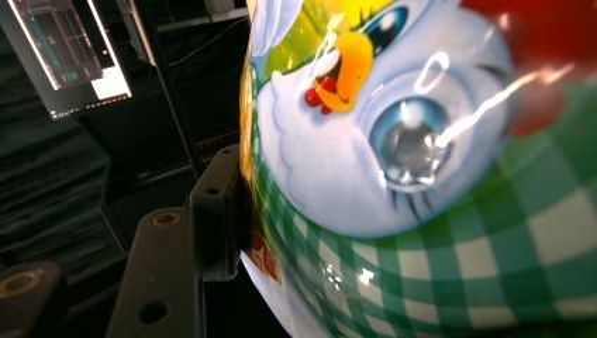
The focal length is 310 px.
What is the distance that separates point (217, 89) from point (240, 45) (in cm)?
35.3

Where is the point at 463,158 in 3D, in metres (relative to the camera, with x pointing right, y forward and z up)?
(0.027, 0.049, 0.002)

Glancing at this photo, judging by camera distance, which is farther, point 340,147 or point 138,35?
point 138,35

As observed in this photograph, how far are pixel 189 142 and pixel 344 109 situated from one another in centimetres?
112.7

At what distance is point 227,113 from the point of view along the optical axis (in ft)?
6.251

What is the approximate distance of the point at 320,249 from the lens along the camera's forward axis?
0.071m

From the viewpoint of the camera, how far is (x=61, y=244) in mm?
2061

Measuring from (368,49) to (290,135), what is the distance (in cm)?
2.6

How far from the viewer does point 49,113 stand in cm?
138.8

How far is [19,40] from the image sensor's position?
1.294 meters

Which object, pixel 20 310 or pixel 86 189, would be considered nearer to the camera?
pixel 20 310

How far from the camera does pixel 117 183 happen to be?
172.8cm

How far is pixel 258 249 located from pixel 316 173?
0.127ft

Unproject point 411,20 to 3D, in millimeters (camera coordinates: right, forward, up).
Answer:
(20, 52, 25)

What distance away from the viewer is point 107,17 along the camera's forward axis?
1.441 metres

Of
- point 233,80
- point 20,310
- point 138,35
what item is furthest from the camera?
point 233,80

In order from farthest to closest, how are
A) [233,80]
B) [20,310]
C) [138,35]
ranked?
[233,80] > [138,35] > [20,310]

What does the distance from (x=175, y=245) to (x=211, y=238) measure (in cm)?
1.7

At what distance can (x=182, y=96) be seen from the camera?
65.07 inches

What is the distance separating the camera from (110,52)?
1.381 m

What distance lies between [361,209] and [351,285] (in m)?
0.018

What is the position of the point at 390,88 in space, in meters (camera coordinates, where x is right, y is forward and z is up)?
(0.017, 0.055, 0.015)

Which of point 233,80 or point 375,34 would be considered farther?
point 233,80
